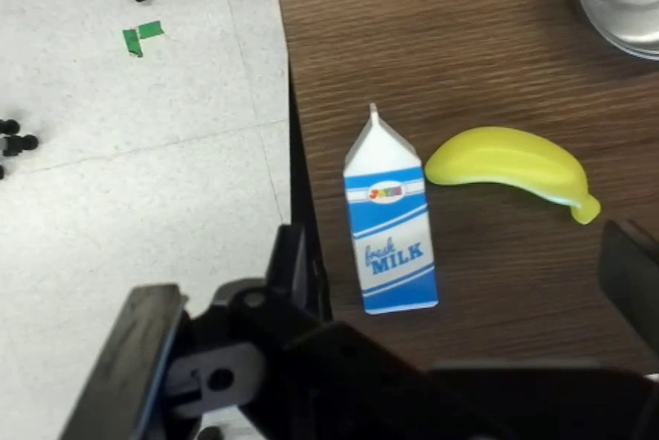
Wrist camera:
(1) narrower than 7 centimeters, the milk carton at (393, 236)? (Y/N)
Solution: Y.
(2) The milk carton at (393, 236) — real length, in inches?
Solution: Around 4.2 inches.
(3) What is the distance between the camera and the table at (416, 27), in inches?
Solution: Around 11.7 inches.
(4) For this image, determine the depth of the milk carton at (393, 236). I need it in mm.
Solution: Around 275 millimeters.
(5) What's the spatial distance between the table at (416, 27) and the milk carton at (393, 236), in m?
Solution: Around 0.114 meters.
